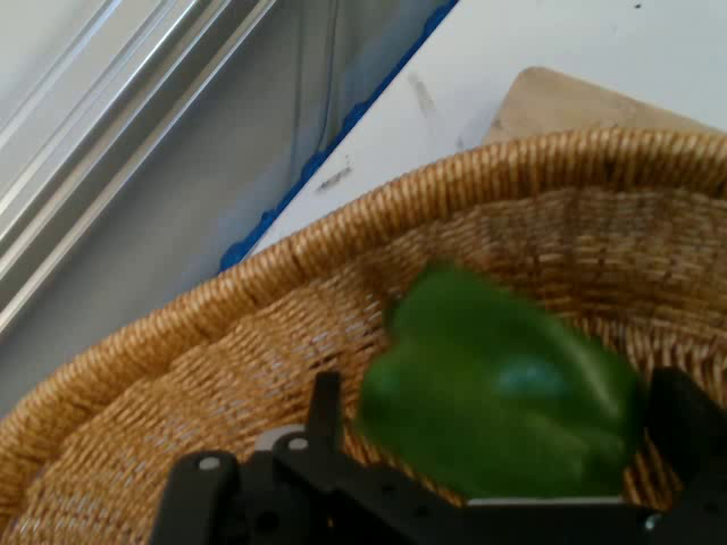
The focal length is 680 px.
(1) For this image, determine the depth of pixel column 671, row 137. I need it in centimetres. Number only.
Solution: 18.4
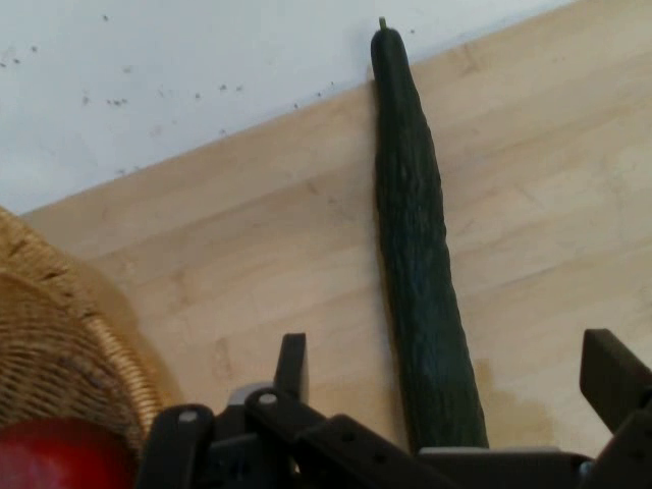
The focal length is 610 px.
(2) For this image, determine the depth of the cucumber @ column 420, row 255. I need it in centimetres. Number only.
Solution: 31.6
